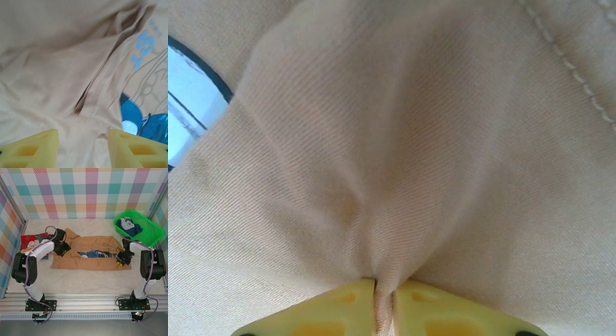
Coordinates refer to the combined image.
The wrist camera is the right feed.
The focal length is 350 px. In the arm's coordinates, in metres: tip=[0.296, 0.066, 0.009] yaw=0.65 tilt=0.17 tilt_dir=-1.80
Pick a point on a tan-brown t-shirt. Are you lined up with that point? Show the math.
Tan-brown t-shirt: at (409, 128)
Spot straight below the gripper: (384, 296)
Error right in the image ≈ 0.005 m
Error up in the image ≈ 0.050 m
Image right, in the arm's axes = (cos(yaw), sin(yaw)) = (cos(0.65), sin(0.65)) = (0.796, 0.605)
Image up, in the arm's axes = (-sin(yaw), cos(yaw)) = (-0.605, 0.796)
Move = error right × image right + error up × image up = 0.005 × (0.796, 0.605) + 0.050 × (-0.605, 0.796) = (-0.026, 0.043) m
Goal = tip + move = (0.296, 0.066) + (-0.026, 0.043) = (0.270, 0.109) m
Length of the move = √((-0.026)² + 0.043²) = 0.050 m
Lined up (within 0.02 m)? 0.050 ≥ 0.02, so no
